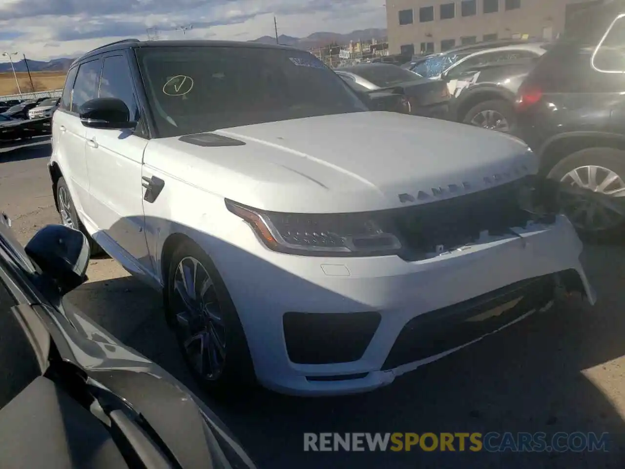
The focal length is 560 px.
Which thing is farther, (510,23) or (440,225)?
(510,23)

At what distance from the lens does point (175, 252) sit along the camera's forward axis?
9.36 ft

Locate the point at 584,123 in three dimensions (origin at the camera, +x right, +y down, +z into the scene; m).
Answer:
(2.00, -0.82, 4.15)

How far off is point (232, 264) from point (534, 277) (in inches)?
54.6

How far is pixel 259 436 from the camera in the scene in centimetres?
262

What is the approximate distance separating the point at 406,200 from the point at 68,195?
3632 mm

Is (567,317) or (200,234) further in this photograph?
(567,317)

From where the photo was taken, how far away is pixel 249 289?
7.72 ft

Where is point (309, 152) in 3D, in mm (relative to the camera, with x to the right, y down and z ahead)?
(-13, -390, 2689)

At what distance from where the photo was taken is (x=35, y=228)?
21.7 ft

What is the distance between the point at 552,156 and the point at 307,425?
299cm

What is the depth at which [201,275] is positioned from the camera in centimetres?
268

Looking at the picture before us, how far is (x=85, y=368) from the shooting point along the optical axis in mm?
1466

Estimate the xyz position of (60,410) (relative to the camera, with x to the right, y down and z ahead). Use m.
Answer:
(-0.54, 0.37, 1.20)

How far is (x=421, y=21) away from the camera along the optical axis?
63.1 m

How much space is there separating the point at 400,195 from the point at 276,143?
829 millimetres

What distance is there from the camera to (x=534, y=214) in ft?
9.16

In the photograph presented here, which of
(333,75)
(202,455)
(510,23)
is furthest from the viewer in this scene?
(510,23)

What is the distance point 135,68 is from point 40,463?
9.42ft

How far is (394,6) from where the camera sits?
6419 centimetres

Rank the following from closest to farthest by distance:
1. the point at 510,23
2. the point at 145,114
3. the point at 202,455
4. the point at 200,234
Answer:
the point at 202,455 → the point at 200,234 → the point at 145,114 → the point at 510,23

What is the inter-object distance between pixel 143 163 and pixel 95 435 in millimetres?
2136
